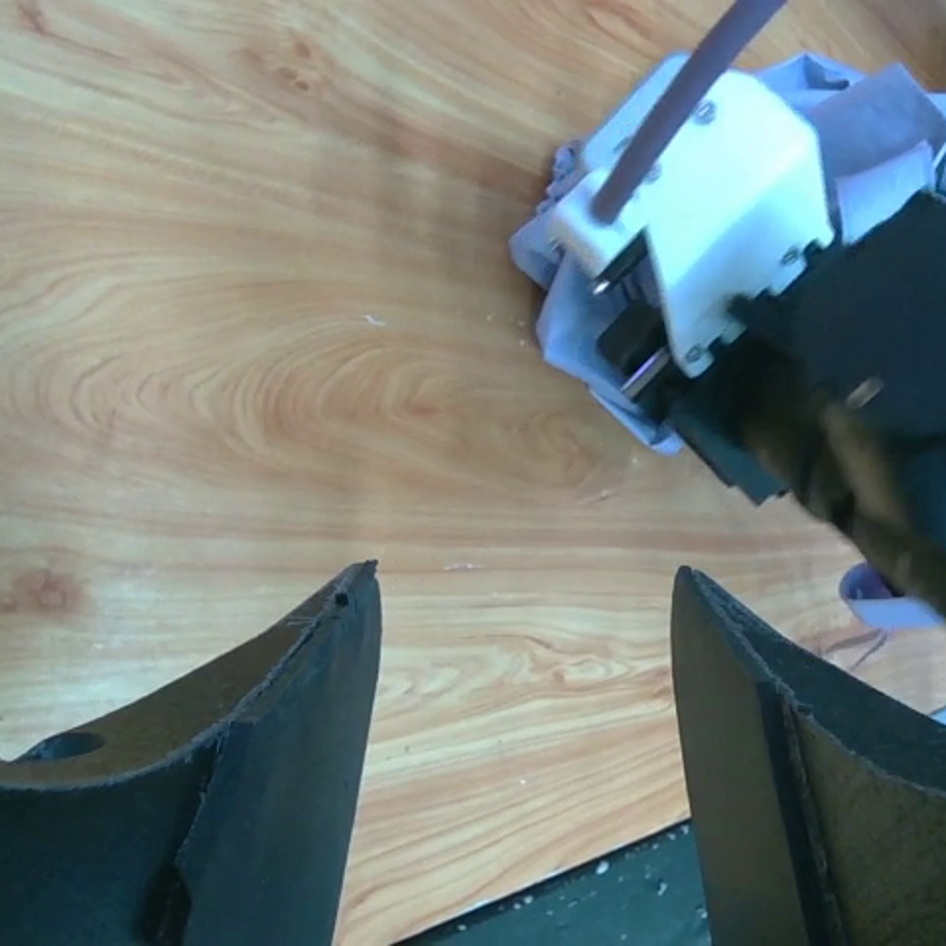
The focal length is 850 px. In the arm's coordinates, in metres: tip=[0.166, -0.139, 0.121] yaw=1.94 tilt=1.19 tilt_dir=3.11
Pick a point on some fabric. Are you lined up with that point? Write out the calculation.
Fabric: pixel (909, 138)
Where the gripper would land, going straight down: (215, 581)
Error right in the picture ≈ 0.171 m
Error up in the picture ≈ 0.151 m
Picture right, in the arm's axes = (cos(yaw), sin(yaw)) = (cos(1.94), sin(1.94)) = (-0.361, 0.933)
Picture up, in the arm's axes = (-sin(yaw), cos(yaw)) = (-0.933, -0.361)
Move = error right * picture right + error up * picture up = 0.171 * (-0.361, 0.933) + 0.151 * (-0.933, -0.361) = (-0.203, 0.105) m
New position = tip + move = (0.166, -0.139) + (-0.203, 0.105) = (-0.037, -0.034) m
Length of the move = sqrt((-0.203)^2 + 0.105^2) = 0.229 m
Lined up (within 0.02 m)? 0.229 >= 0.02, so no
